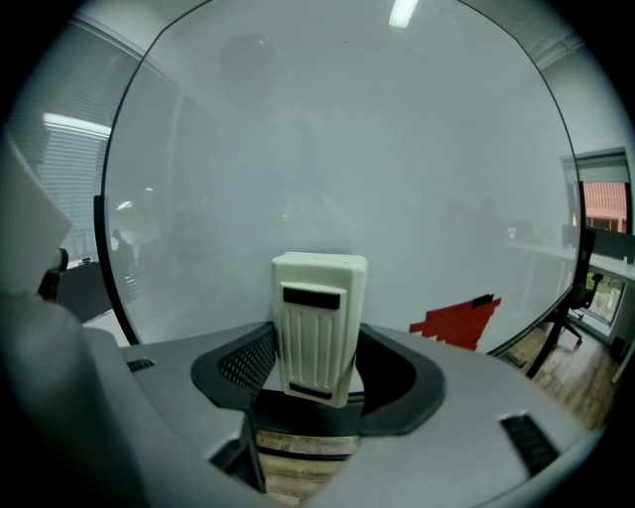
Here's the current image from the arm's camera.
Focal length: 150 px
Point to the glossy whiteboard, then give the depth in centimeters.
(336,148), 9.4 cm
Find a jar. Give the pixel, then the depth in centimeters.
I can't answer that: there isn't a jar in the photo.
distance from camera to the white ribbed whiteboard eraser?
From the viewpoint of this photo, the white ribbed whiteboard eraser is 7.7 cm away.
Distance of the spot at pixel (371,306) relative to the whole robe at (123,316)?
I can't see the whole robe here.
